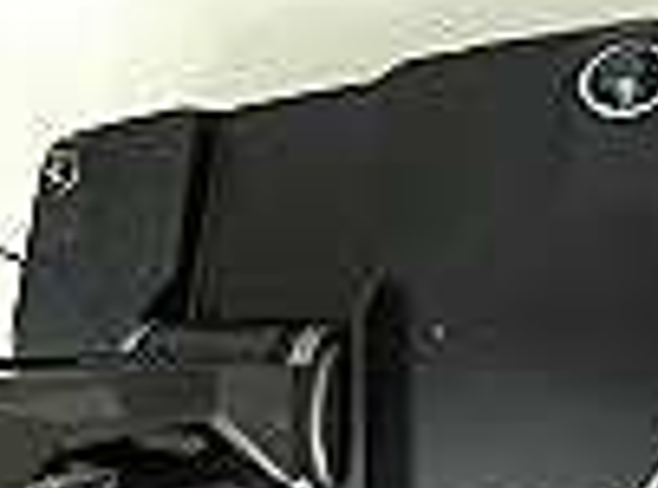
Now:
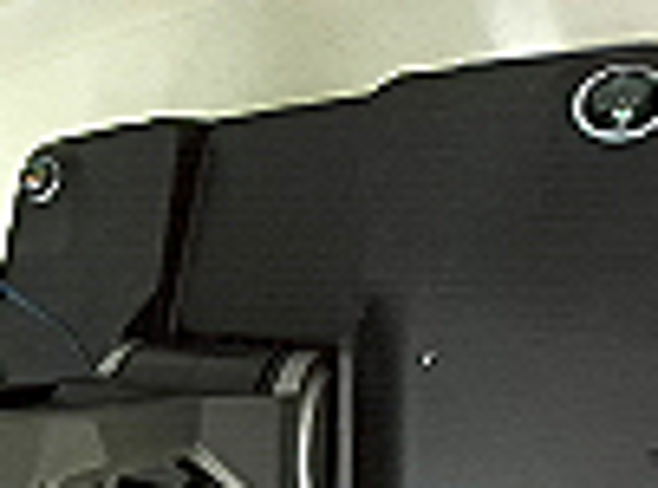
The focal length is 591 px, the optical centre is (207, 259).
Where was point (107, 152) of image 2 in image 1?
[124, 144]
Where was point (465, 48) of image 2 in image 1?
[472, 29]
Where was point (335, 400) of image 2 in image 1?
[348, 370]
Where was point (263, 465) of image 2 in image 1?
[278, 431]
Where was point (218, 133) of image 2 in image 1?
[232, 121]
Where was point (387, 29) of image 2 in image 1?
[397, 12]
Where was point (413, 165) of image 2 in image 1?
[421, 147]
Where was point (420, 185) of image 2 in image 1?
[428, 166]
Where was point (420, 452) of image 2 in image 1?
[432, 424]
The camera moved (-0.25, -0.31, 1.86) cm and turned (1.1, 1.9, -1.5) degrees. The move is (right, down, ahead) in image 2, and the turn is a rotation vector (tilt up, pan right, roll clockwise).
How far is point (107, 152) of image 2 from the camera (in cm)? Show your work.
In image 1: (124, 144)
Lens distortion: small
Without the rotation = (124, 144) rotated by (-1.1, -1.9, 1.5) degrees = (107, 153)
Parallax in y = 153 - 152 = 1 px, too small to triangulate
Estimated depth ≈ 64.4 cm
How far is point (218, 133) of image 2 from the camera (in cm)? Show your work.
In image 1: (232, 121)
Lens distortion: small
Without the rotation = (232, 121) rotated by (-1.1, -1.9, 1.5) degrees = (216, 133)
Parallax in x = 216 - 218 = -2 px, too small to triangulate
Estimated depth ≈ 63.3 cm
